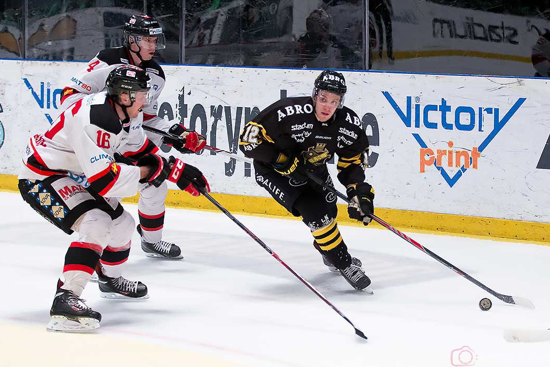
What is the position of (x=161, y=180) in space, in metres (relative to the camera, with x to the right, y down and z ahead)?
(-0.45, -0.01, 6.35)

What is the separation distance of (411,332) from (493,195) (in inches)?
131

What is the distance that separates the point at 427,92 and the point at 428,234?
0.86 m

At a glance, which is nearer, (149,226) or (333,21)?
(149,226)

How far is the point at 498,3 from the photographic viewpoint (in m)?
10.8

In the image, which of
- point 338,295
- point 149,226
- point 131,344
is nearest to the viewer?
point 131,344

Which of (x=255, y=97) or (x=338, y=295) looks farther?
(x=255, y=97)

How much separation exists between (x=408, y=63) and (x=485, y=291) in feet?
14.1

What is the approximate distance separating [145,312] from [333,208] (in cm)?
119

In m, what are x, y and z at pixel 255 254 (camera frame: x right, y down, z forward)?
(-0.11, 0.39, 8.89)

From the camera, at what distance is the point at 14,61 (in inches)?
487

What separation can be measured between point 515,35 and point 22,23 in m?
4.79

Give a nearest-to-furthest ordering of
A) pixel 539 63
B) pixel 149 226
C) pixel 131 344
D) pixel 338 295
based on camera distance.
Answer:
pixel 131 344 < pixel 338 295 < pixel 149 226 < pixel 539 63

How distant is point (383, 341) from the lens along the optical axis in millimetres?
5882

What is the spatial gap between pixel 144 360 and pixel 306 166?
7.60ft

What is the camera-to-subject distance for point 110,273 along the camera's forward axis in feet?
22.5

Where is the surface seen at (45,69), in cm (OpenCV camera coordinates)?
(-176, -87, 1221)

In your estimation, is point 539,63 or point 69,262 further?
point 539,63

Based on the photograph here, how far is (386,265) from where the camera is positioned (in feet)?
27.6

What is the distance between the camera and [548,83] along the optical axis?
8.92 meters

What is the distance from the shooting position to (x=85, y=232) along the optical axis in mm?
5966

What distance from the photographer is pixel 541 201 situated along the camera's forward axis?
905cm

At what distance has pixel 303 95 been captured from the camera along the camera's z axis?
10461 mm
